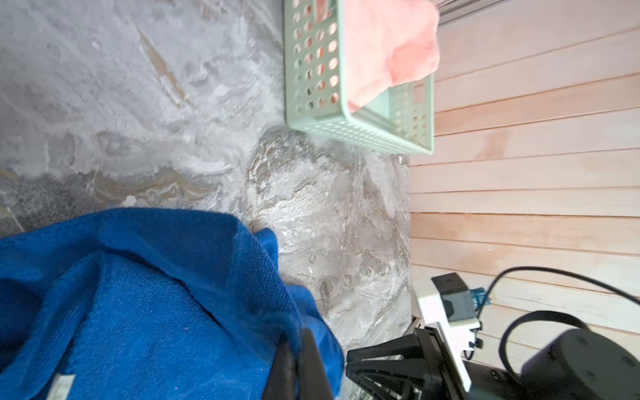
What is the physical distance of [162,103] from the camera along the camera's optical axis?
176 millimetres

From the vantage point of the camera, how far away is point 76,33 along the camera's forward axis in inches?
5.38

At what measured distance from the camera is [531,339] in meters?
0.623

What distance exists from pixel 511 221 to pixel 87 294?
0.745m

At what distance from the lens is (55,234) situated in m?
0.123

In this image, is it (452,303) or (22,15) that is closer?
(22,15)

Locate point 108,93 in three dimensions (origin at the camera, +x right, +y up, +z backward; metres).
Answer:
(-0.135, 0.063, -0.149)

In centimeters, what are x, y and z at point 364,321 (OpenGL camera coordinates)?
(7.5, -19.9, -45.5)

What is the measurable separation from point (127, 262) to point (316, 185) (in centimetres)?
22.9

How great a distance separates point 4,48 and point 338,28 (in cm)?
21.7

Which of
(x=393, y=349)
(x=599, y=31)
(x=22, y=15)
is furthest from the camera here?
(x=599, y=31)

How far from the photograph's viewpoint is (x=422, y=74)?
47.3cm

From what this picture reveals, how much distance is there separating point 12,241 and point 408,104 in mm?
548

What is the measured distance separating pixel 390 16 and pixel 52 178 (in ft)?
1.549

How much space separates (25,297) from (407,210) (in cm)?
65.0

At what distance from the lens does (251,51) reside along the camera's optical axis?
24.5cm

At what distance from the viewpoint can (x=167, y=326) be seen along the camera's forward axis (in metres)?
0.157

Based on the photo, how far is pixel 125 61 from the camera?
0.157 m

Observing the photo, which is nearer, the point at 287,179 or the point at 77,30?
the point at 77,30

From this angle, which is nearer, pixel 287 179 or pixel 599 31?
pixel 287 179

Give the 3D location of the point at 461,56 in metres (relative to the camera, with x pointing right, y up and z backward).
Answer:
(0.333, 0.321, -0.641)

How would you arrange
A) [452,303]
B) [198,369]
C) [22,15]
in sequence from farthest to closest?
[452,303] → [198,369] → [22,15]

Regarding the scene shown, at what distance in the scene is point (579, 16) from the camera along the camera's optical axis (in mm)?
533
